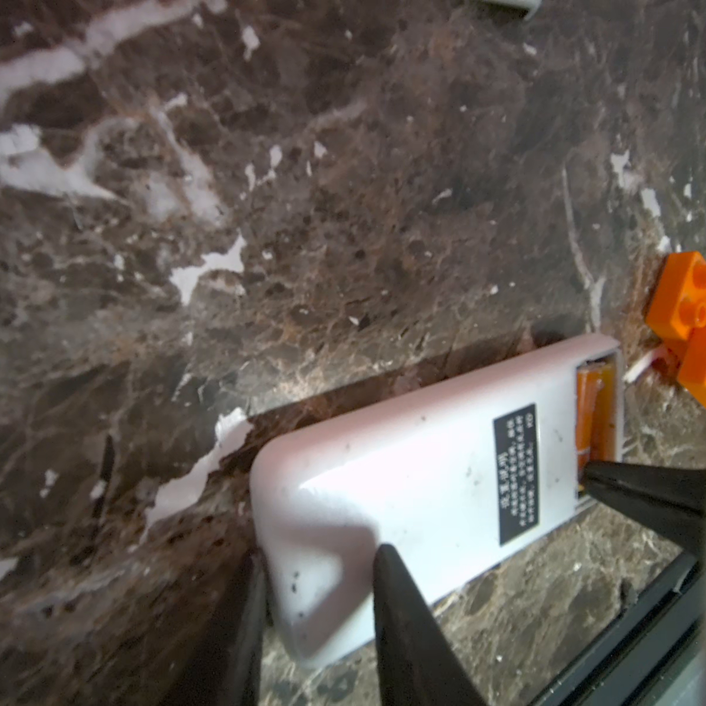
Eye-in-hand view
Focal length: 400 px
- Suppose someone insists the orange studded brick located at x=705, y=336 is not farther from the camera than the remote control. Are they right or wrong?
- Wrong
- If image x increased to the left instead, would the x of the batteries minus the x of the orange studded brick located at x=705, y=336 be negative or positive?
- Positive
- Suppose the orange studded brick located at x=705, y=336 and the remote control swapped positions. From the camera's view, which side of the remote control would the orange studded brick located at x=705, y=336 sit on, left or right?
- Left
- To come at the batteries from its side facing the gripper, should you approach it from its right or left, in the camera's view?
- Left
- In 'the orange studded brick located at x=705, y=336 is ___ the camera than the remote control', which phrase, closer to or farther from, would make the sentence right?
- Farther from
